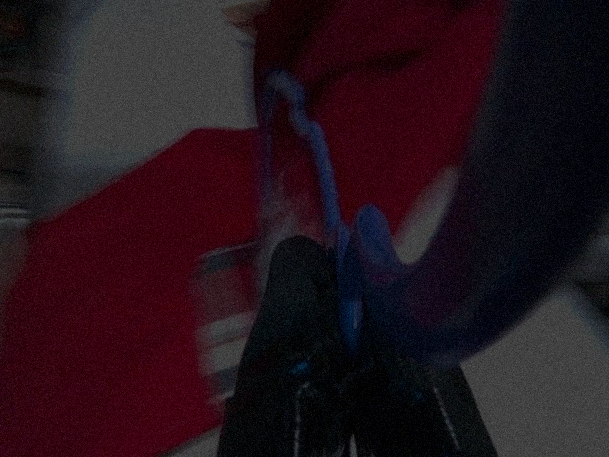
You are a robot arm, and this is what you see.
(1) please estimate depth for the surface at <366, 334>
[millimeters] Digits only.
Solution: 69
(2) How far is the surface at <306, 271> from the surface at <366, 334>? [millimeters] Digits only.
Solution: 16
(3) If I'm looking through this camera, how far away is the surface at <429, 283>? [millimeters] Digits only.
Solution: 72
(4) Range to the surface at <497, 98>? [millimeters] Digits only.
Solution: 71
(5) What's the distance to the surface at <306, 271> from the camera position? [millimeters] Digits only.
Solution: 74
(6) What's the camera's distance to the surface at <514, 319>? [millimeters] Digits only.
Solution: 72
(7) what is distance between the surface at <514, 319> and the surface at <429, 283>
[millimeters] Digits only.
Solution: 18
